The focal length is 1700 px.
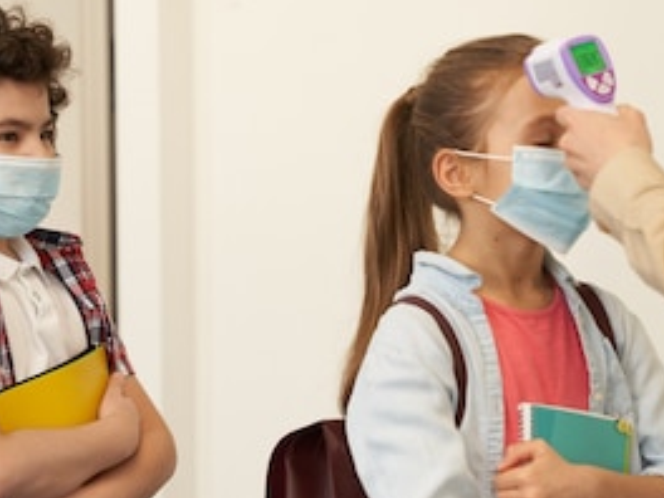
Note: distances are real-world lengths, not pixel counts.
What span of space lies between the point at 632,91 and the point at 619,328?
62.9 inches

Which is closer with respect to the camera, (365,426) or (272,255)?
(365,426)

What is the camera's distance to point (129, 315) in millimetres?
4253

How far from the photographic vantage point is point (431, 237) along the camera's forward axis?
222cm

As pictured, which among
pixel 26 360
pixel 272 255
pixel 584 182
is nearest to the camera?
pixel 584 182

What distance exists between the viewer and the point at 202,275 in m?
4.28

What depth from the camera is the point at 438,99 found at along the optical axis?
6.98 ft

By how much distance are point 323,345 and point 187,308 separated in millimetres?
389

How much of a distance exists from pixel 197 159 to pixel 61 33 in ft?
4.01

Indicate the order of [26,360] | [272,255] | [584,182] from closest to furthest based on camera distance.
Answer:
[584,182] < [26,360] < [272,255]

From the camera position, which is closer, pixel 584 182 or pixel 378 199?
pixel 584 182

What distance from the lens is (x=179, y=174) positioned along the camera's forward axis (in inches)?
167

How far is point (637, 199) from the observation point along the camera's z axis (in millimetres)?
1639

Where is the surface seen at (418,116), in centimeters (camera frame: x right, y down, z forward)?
(11, -17, 215)

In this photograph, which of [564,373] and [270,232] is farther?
[270,232]

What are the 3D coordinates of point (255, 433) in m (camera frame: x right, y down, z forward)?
(-0.19, 0.46, 4.23)

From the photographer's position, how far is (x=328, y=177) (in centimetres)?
408

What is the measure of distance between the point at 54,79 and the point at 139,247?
74.6 inches

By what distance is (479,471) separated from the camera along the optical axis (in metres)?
1.95

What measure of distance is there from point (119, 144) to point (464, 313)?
2.40 metres

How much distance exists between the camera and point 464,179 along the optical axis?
6.83ft

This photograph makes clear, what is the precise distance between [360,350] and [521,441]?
0.30 meters

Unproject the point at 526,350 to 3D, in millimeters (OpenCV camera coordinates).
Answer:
(233, 122, 2024)
